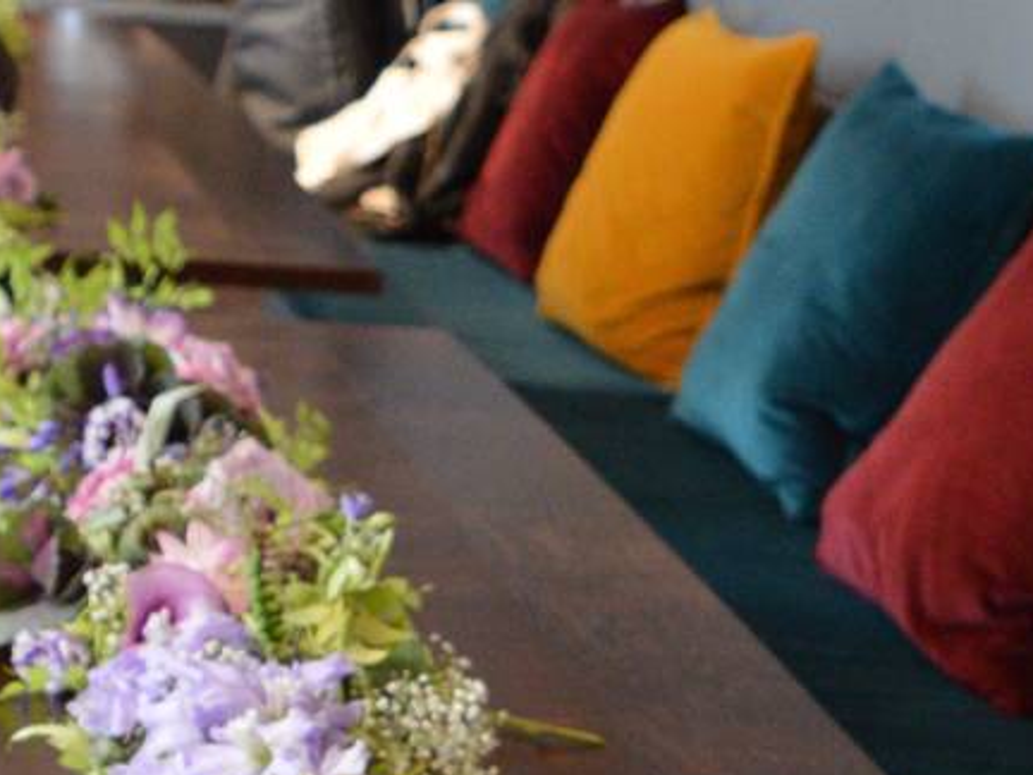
Query: So how long's the teal cushion at column 857, row 285?
(a) 0.25 metres
(b) 0.50 metres
(c) 1.00 metres
(d) 0.12 metres
Result: (b)
